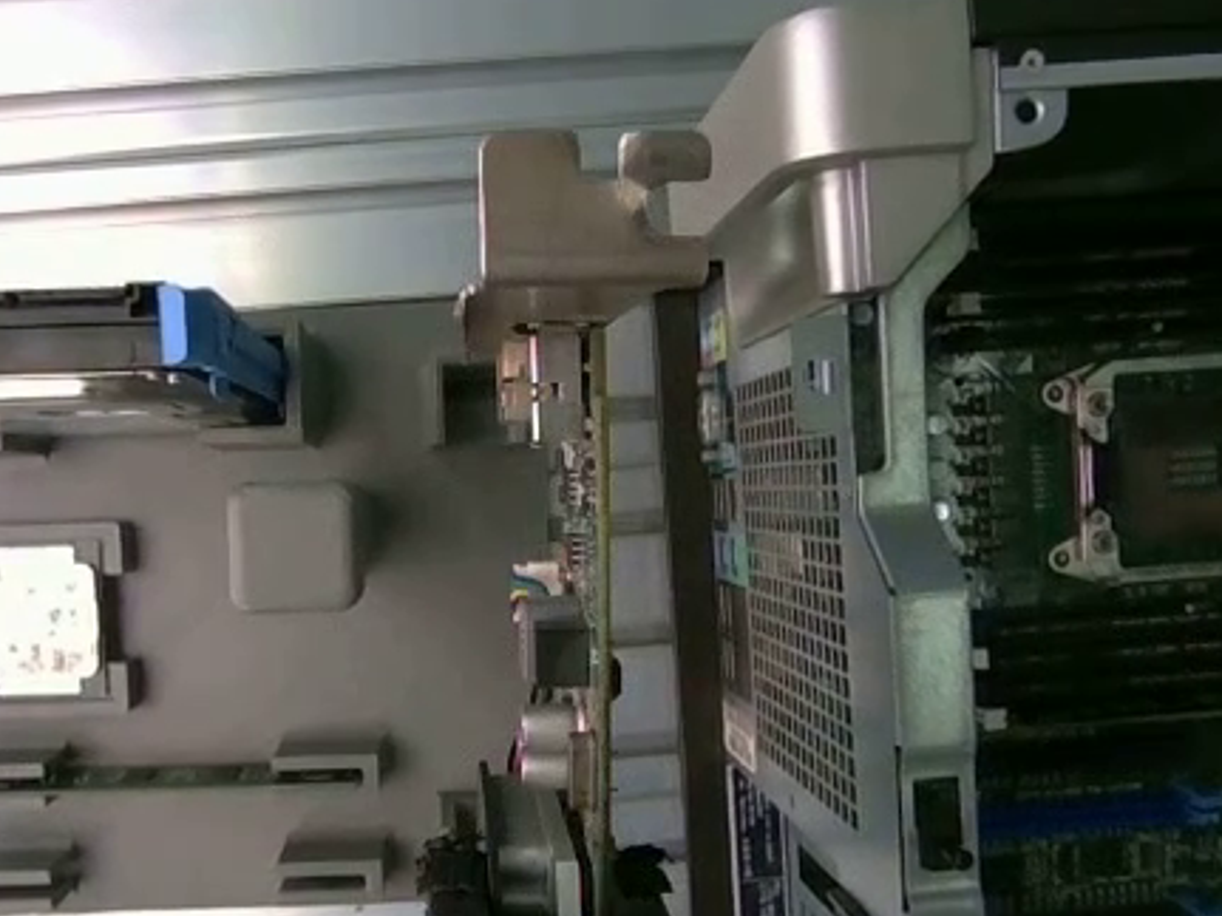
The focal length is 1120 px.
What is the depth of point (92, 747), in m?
0.390
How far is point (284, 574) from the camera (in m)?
0.248
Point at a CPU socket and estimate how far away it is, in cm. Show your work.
Position in the image: (1197, 483)
Opposite edges: (1182, 358), (1190, 577)
Size in the image = √((1190 - 1182)² + (577 - 358)²) = 219 px
Physical size ≈ 7.4 cm
Distance = focal length · physical size / size in the image = 1120 · 7.4 / 219 = 37.8 cm
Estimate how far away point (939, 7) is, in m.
0.219
